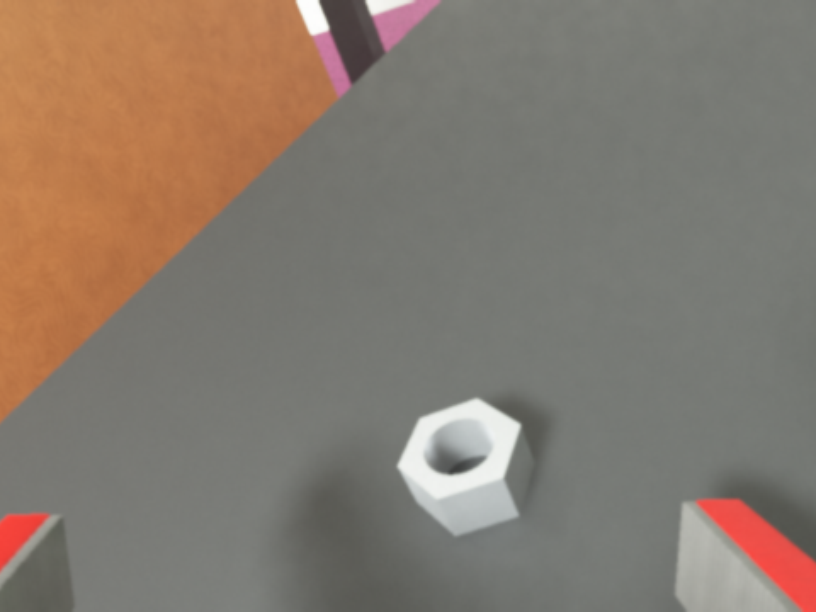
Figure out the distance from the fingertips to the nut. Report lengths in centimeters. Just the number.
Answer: 3.5
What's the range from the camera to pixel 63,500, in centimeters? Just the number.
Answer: 22.0
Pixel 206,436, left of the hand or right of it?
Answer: left
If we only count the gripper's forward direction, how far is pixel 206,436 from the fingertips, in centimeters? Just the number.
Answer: 9.9
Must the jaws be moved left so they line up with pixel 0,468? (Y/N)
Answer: Y.
